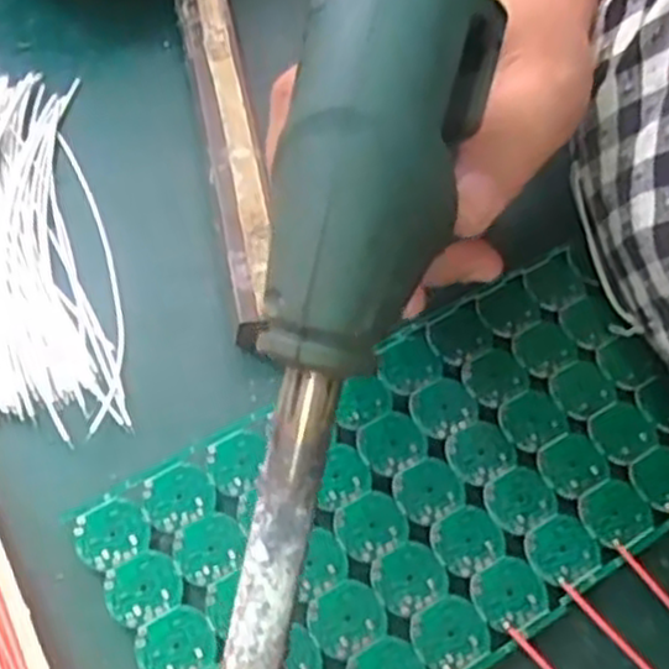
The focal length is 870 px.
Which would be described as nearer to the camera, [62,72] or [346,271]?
[346,271]

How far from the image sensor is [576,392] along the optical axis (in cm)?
29.6

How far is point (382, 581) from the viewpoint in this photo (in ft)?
0.823

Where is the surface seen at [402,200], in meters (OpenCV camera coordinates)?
(0.014, -0.028, 0.187)

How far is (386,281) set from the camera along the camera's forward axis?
18.9cm

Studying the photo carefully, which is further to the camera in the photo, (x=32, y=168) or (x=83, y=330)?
(x=32, y=168)

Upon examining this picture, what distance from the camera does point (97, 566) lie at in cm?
24.1

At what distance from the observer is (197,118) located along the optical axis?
0.357 m

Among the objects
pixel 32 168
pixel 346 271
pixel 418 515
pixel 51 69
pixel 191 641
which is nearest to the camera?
pixel 346 271

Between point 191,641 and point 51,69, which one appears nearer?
point 191,641

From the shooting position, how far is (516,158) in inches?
8.94

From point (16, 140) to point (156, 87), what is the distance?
7.5 cm

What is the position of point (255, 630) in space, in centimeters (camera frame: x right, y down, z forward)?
(-1.8, 6.5, 19.1)

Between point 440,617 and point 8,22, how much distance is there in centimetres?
29.2

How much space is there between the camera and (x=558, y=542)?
10.48 inches

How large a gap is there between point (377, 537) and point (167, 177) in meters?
0.210

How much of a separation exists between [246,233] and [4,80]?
0.122m

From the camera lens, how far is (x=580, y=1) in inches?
11.00

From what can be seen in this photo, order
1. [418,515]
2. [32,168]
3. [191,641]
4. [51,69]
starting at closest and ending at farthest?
1. [191,641]
2. [418,515]
3. [32,168]
4. [51,69]

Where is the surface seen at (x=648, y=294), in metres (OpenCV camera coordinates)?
(0.087, -0.011, 0.255)

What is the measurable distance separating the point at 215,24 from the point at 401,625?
24.6 centimetres

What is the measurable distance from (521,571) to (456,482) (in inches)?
1.25

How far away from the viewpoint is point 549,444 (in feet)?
0.931
